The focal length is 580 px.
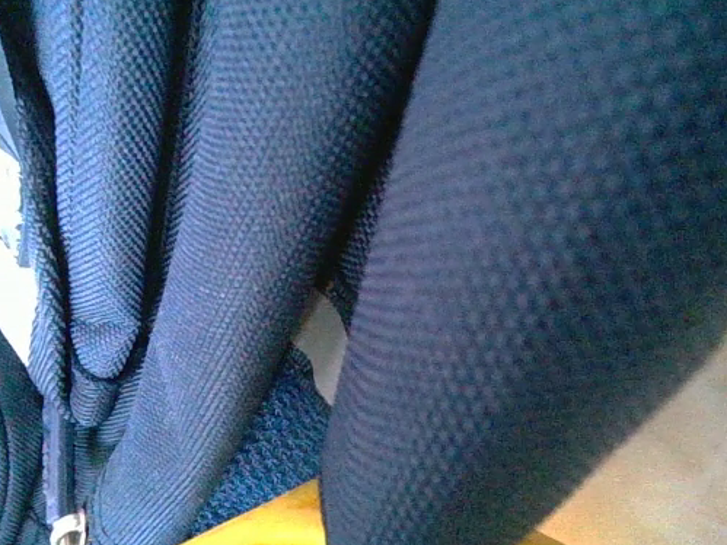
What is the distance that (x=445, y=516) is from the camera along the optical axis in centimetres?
5.7

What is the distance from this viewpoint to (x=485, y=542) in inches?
2.30

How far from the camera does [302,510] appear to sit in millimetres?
74

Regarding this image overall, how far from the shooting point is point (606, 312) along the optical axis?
4.5 cm

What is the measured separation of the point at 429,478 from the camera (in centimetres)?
5.6

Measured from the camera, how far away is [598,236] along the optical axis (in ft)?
0.142

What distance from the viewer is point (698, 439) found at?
0.073m

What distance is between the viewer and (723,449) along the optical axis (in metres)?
0.071

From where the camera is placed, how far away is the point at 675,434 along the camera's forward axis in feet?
0.243
